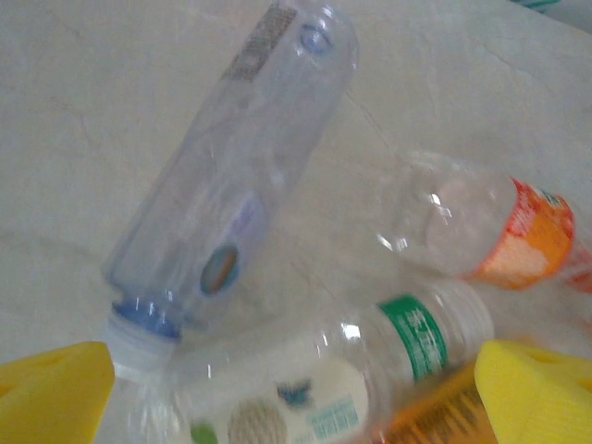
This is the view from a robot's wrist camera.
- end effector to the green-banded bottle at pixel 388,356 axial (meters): 0.048
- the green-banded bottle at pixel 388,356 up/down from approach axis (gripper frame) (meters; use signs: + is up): -0.049
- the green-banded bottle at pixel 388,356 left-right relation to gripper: right
